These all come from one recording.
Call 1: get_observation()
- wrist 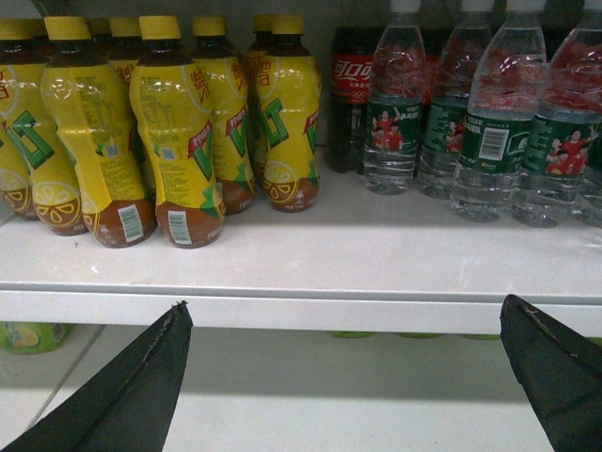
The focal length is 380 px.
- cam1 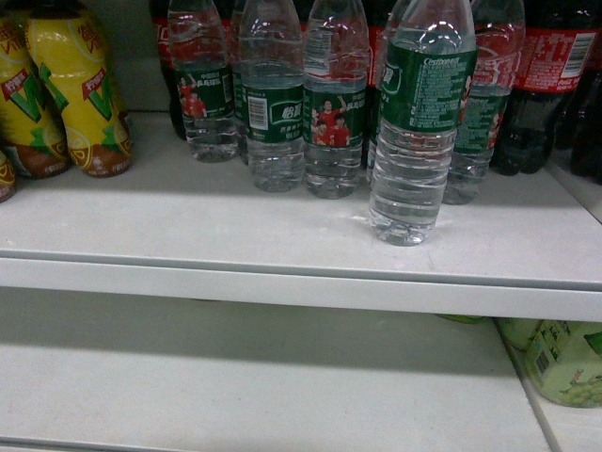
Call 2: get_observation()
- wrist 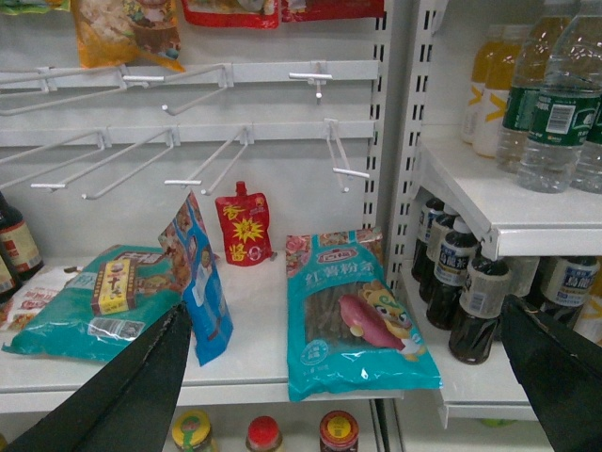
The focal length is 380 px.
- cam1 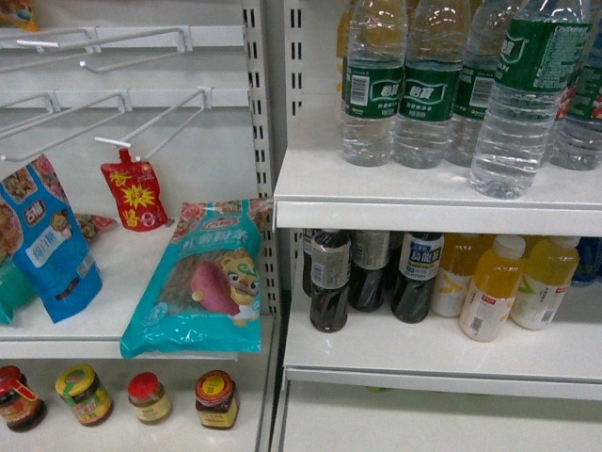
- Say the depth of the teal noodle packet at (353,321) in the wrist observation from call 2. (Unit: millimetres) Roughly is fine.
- It's roughly 561 millimeters from the lens.
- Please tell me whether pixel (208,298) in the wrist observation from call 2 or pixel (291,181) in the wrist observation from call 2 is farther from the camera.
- Pixel (291,181) in the wrist observation from call 2 is further away.
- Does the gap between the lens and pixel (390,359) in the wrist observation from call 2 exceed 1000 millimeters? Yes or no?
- no
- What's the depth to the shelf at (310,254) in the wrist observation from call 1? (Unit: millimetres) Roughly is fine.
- About 380 millimeters.
